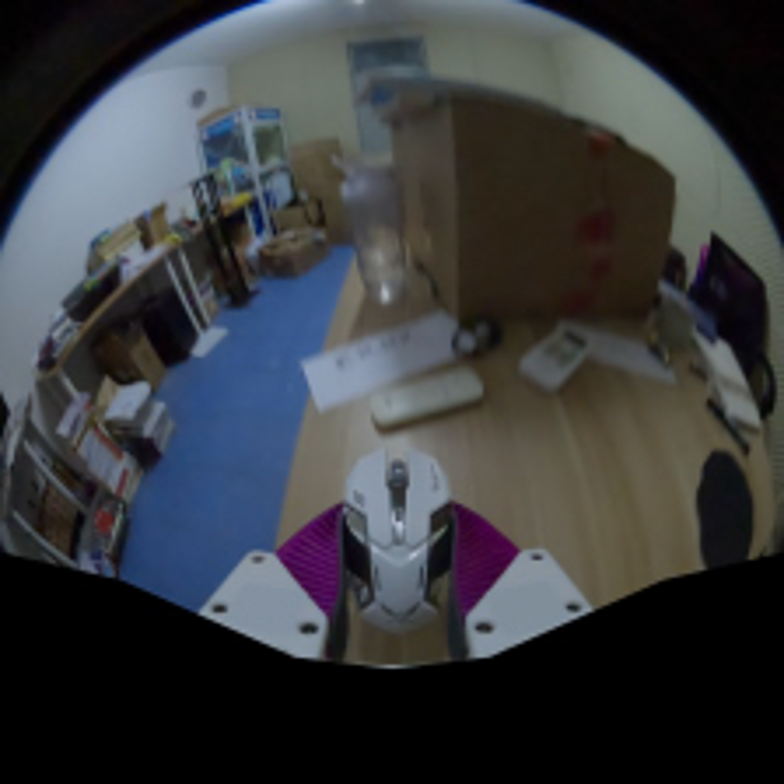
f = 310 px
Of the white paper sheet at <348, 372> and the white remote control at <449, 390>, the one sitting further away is the white paper sheet.
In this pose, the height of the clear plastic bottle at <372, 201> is 212 millimeters.
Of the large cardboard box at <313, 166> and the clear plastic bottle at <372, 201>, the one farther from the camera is the large cardboard box.
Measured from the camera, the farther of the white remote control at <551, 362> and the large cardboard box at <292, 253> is the large cardboard box.
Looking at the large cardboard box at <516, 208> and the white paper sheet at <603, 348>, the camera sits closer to the large cardboard box.
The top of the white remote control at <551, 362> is 18 millimeters above the table.
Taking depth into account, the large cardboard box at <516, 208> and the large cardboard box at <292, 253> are 2347 millimeters apart.
